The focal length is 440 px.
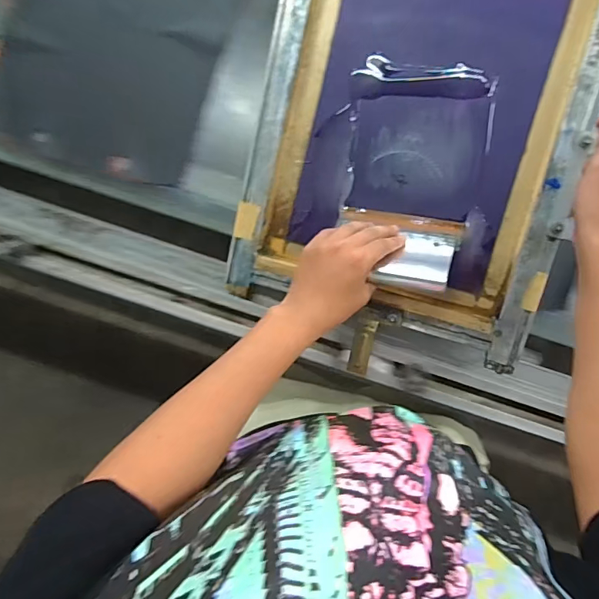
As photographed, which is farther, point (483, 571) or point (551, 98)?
point (551, 98)

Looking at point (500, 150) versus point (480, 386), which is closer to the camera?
point (500, 150)

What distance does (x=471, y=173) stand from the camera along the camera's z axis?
1.722ft

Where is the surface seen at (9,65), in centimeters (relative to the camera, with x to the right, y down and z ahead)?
(-39.9, -32.9, 67.7)

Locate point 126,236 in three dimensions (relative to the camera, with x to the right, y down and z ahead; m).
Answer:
(-0.245, -0.093, 0.683)

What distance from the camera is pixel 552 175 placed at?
0.472 m

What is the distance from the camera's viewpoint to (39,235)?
26.16 inches

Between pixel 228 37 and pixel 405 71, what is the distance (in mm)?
262

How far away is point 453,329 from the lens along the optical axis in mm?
535

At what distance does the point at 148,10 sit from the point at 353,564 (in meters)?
0.770

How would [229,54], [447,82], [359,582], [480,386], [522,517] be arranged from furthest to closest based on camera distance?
[229,54] → [480,386] → [447,82] → [522,517] → [359,582]

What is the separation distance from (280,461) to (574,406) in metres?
0.278

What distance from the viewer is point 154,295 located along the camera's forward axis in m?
0.658

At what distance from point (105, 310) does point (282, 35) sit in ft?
3.908

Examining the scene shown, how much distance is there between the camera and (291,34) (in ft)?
1.790

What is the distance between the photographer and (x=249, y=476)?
14.72 inches

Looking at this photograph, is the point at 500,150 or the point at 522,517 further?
the point at 500,150

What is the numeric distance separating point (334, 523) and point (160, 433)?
0.580 ft

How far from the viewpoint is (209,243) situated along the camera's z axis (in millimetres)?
929

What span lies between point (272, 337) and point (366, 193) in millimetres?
256

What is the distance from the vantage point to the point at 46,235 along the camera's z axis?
667 millimetres

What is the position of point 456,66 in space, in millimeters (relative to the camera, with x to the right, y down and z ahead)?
(194, -285, 516)

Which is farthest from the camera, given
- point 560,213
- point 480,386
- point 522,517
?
point 480,386
